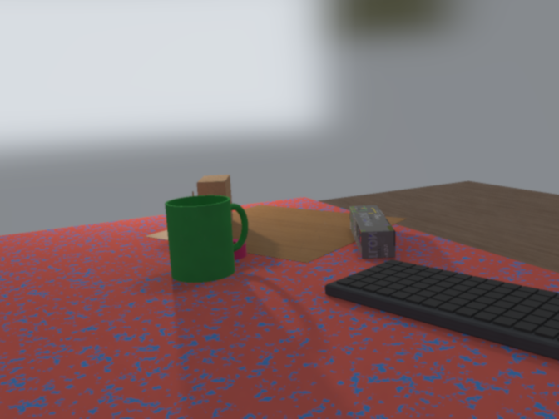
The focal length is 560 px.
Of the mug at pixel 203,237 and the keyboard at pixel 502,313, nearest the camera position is the keyboard.
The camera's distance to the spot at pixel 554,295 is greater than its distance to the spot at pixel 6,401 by 0.119 m.
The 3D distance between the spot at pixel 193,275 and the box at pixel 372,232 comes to 0.254 m.
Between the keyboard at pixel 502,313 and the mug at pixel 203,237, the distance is 0.366 m.
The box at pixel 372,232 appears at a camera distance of 0.788 m.
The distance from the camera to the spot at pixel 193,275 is 0.729 m.
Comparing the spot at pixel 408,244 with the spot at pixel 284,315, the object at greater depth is the spot at pixel 408,244.
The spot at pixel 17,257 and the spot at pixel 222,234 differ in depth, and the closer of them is the spot at pixel 222,234.
